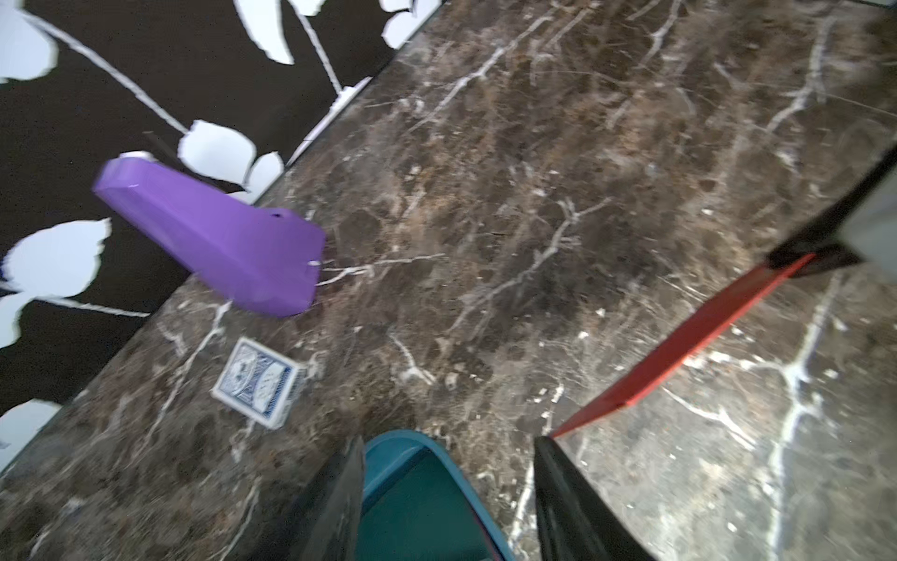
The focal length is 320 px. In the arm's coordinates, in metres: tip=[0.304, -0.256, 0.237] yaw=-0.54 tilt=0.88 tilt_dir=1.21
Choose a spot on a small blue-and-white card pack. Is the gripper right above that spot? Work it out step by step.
Small blue-and-white card pack: at (259, 380)
Spot straight below the gripper: (491, 424)
Error right in the picture ≈ -0.249 m
Error up in the picture ≈ 0.041 m
Picture right, in the arm's axes = (cos(yaw), sin(yaw)) = (cos(-0.54), sin(-0.54)) = (0.858, -0.514)
Picture up, in the arm's axes = (-sin(yaw), cos(yaw)) = (0.514, 0.858)
Move = error right · picture right + error up · picture up = -0.249 · (0.858, -0.514) + 0.041 · (0.514, 0.858) = (-0.193, 0.163) m
New position = tip + move = (0.304, -0.256) + (-0.193, 0.163) = (0.111, -0.093) m
Distance to move = √((-0.193)² + 0.163²) = 0.253 m
Lined up (within 0.02 m)? 0.253 ≥ 0.02, so no
